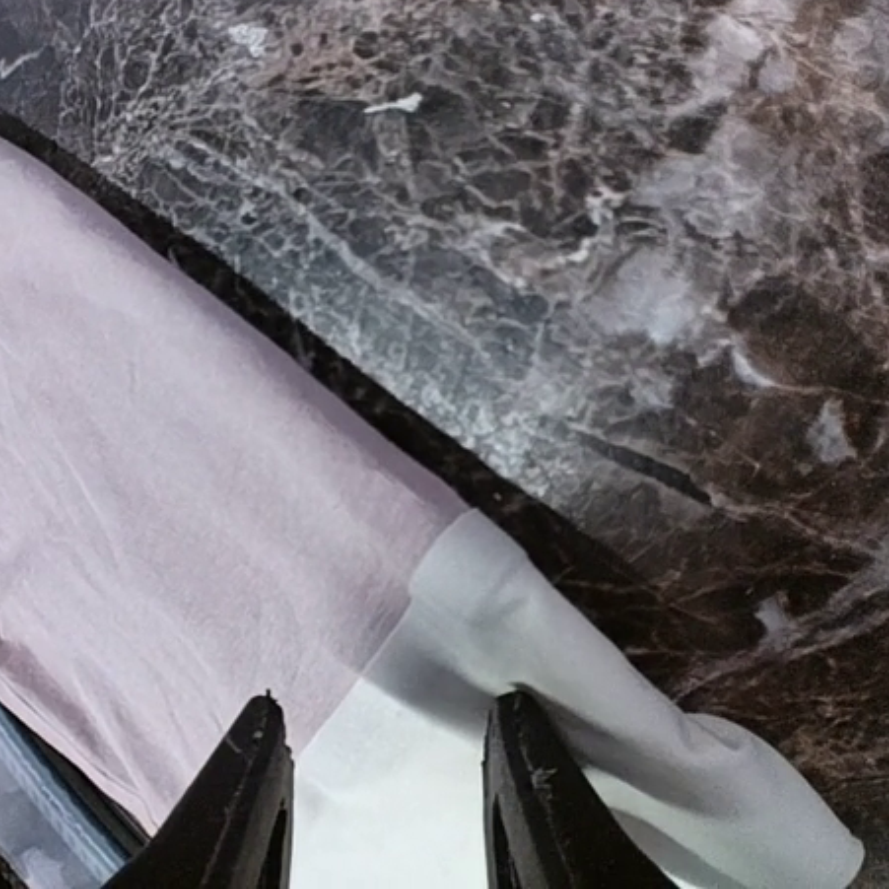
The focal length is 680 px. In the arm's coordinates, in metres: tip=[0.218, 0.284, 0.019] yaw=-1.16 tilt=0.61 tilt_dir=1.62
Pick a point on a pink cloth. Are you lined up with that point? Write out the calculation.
Pink cloth: pixel (170, 489)
Where the gripper would land, going straight down: (415, 731)
Offset right in the image ≈ -0.054 m
Offset up in the image ≈ 0.031 m
Image right, in the arm's axes = (cos(yaw), sin(yaw)) = (cos(-1.16), sin(-1.16)) = (0.399, -0.917)
Image up, in the arm's axes = (-sin(yaw), cos(yaw)) = (0.917, 0.399)
Move = offset right · image right + offset up · image up = -0.054 · (0.399, -0.917) + 0.031 · (0.917, 0.399) = (0.007, 0.062) m
Goal = tip + move = (0.218, 0.284) + (0.007, 0.062) = (0.225, 0.346) m
Distance to move = √(0.007² + 0.062²) = 0.062 m
Lined up (within 0.02 m)? 0.062 ≥ 0.02, so no
